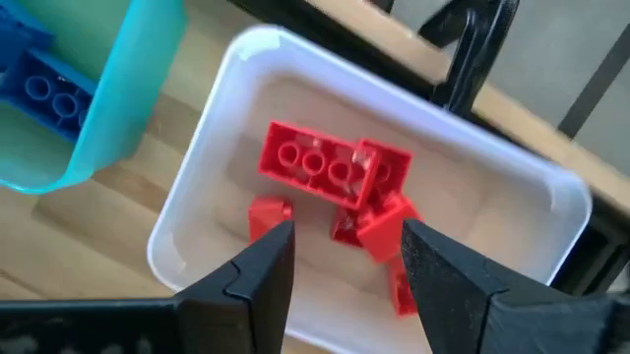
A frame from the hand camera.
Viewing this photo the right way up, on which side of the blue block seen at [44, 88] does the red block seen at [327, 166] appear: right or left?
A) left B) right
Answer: B
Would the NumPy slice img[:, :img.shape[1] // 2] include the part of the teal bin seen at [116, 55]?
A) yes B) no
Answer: A
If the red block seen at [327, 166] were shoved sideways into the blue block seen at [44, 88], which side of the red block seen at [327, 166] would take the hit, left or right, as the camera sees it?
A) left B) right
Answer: A
